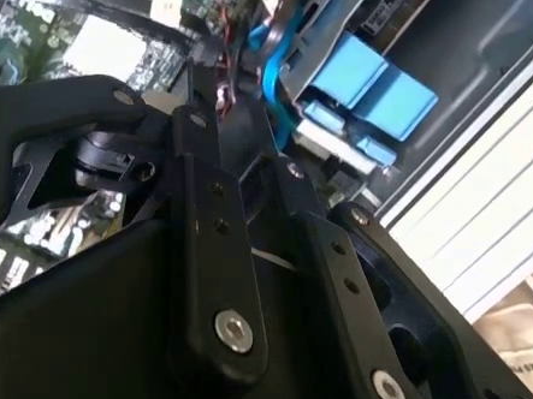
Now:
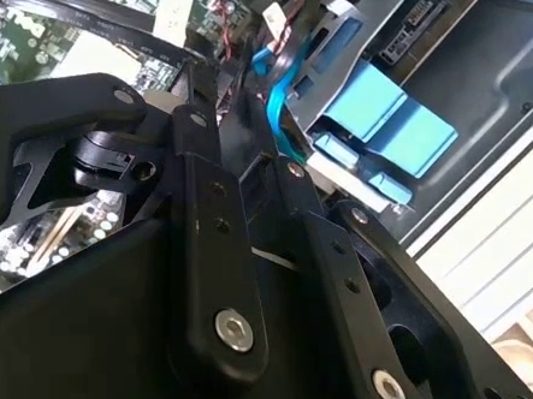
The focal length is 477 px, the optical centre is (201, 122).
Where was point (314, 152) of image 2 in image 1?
[303, 119]
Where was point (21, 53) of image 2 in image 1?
[33, 38]
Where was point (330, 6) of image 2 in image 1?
out of view
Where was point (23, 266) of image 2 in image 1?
[46, 238]
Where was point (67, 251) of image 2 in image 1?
[86, 224]
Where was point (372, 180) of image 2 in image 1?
[359, 144]
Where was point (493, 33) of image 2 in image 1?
[479, 1]
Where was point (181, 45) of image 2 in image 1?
[176, 25]
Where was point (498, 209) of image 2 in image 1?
[500, 173]
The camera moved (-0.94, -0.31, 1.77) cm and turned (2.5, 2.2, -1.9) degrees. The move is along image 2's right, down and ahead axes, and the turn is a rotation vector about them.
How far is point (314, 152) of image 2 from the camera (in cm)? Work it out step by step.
In image 1: (303, 119)
Lens distortion: small
Corrected for the turn = (303, 119) rotated by (-2.5, -2.2, 1.9) degrees = (284, 143)
Parallax in x = 284 − 314 = -30 px
Pixels from centre = 284 − 201 = 83 px
Depth = (focal length × move right − pixels from centre × move ahead) ÷ parallax = (477 × (-0.94) − 83 × 1.77) ÷ (-30) = (-448.38 − 146.91) ÷ (-30) = -595.29 ÷ (-30) = 19.8 cm
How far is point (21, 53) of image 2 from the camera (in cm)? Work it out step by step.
In image 1: (33, 38)
Lens distortion: small
Corrected for the turn = (33, 38) rotated by (-2.5, -2.2, 1.9) degrees = (16, 52)
Parallax in x = 16 − 21 = -5 px, too small to triangulate
Estimated depth ≈ 31.4 cm
